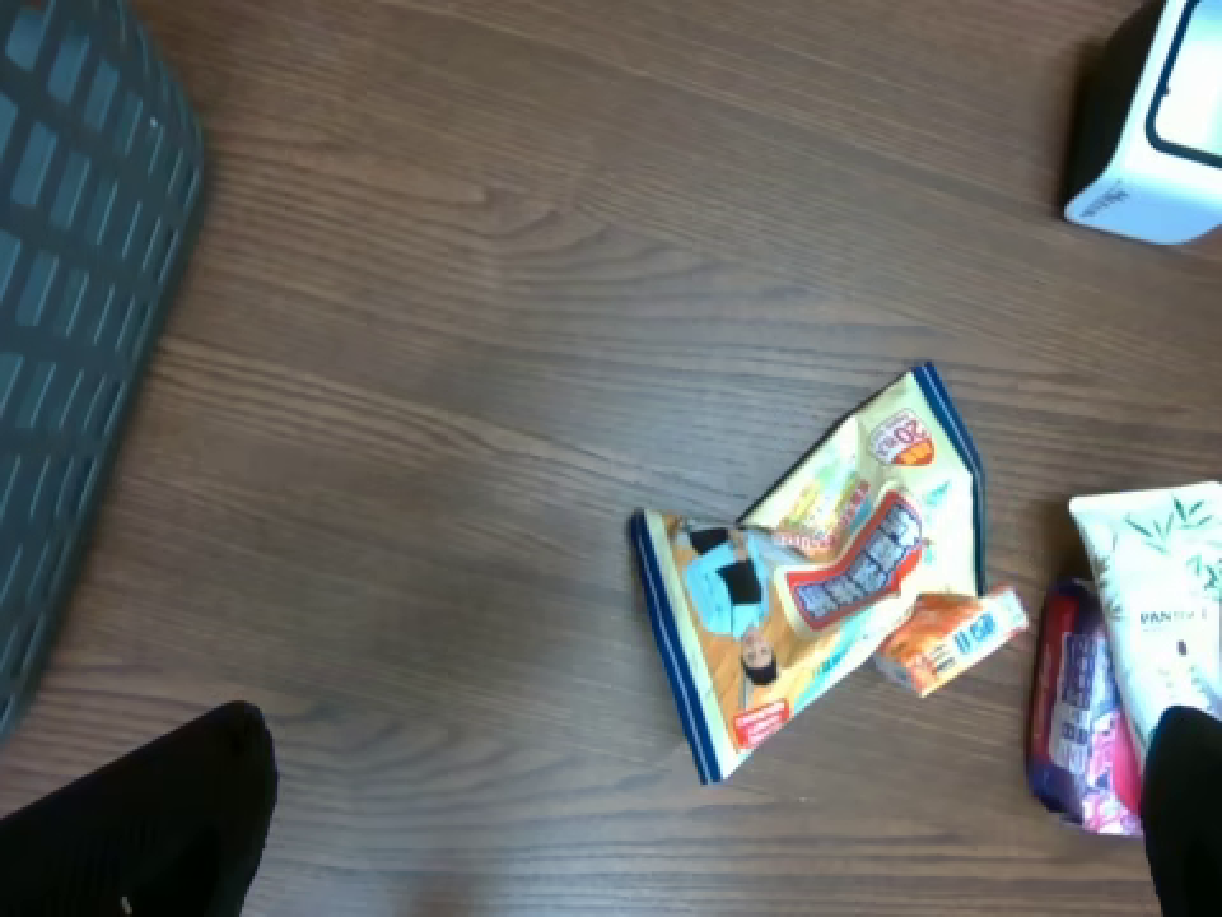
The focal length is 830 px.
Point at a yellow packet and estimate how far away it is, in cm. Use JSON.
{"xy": [780, 589], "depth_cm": 41.9}
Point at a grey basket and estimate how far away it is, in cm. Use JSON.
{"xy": [39, 131], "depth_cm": 27.3}
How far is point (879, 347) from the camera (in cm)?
48.3
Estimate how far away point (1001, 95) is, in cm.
50.3
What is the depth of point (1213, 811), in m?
0.077
